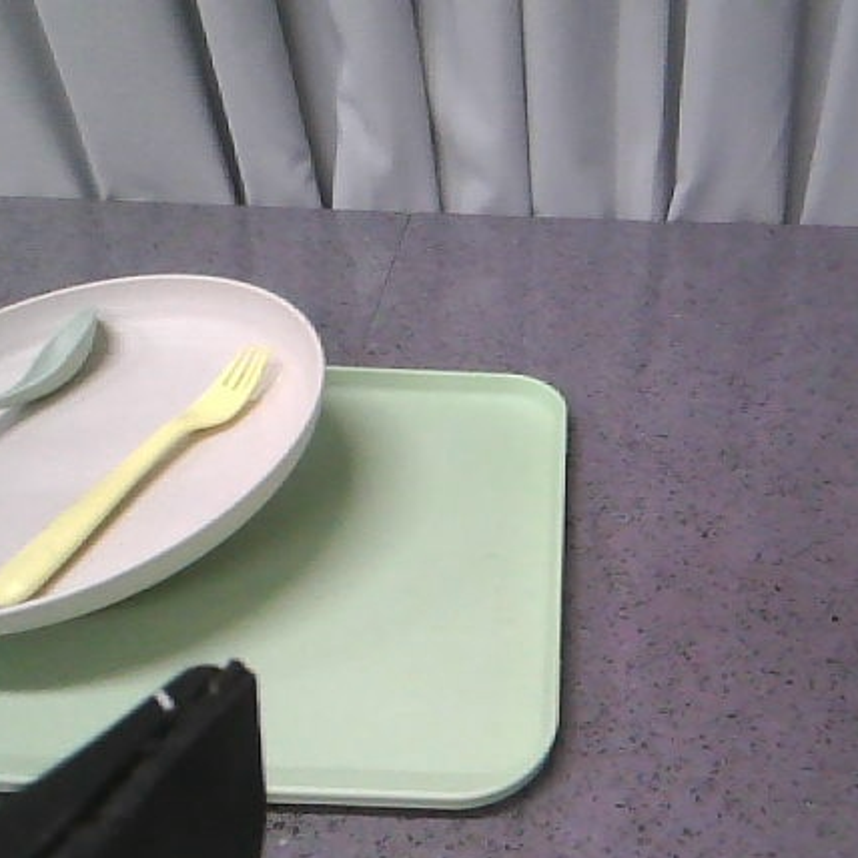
<question>State whether the fingertips appear to the right or left of the fork near (223, 401) in the image.</question>
<answer>Right</answer>
<question>in the frame, does the plate near (1, 480) sit left or right of the tray near (387, 596)?</question>
<answer>Left</answer>
<question>With the tray near (387, 596) as the fixed target, is the fork near (223, 401) moved down or up in the image?</question>
<answer>Down</answer>
